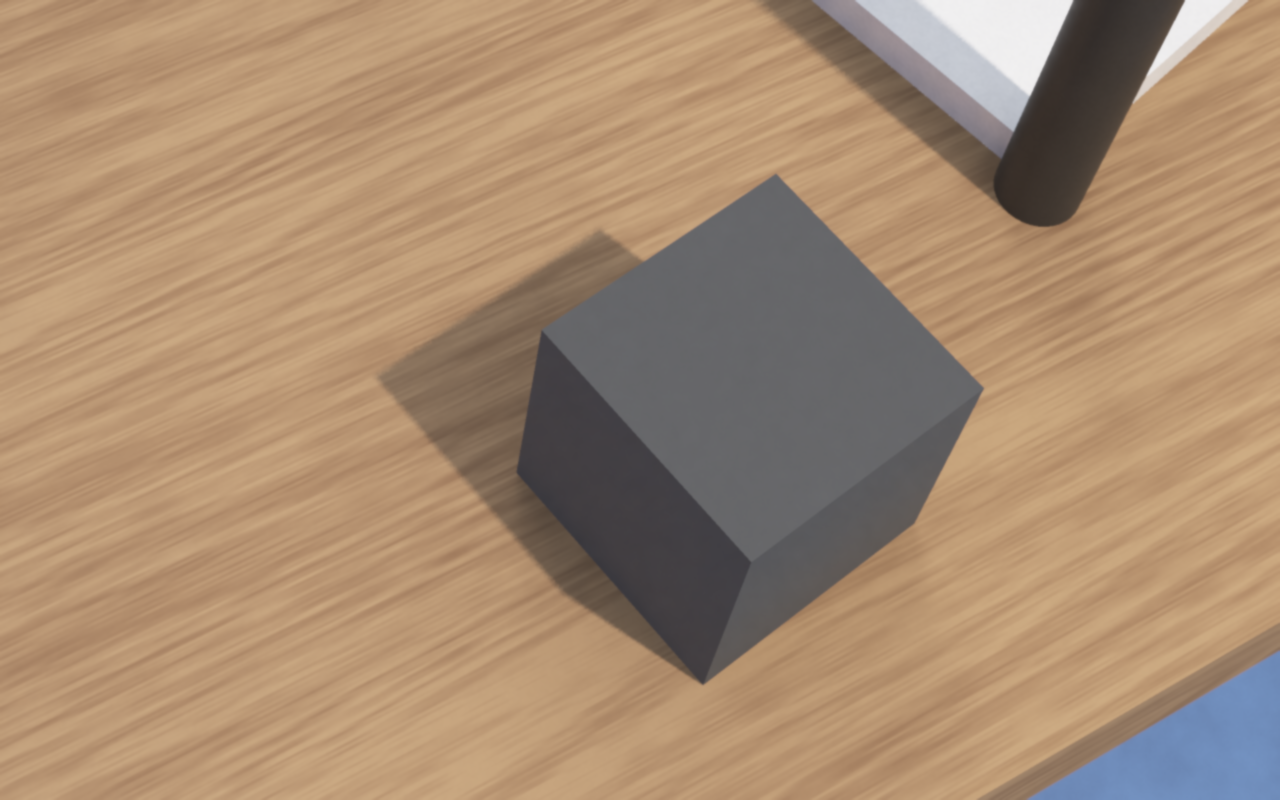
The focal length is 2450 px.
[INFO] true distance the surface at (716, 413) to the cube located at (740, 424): 4 mm
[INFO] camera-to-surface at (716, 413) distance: 346 mm
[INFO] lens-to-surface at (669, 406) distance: 346 mm
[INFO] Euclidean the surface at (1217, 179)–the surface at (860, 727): 127 mm
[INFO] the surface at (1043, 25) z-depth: 435 mm
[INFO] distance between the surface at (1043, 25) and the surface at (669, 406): 131 mm
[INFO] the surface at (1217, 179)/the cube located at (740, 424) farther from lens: the surface at (1217, 179)
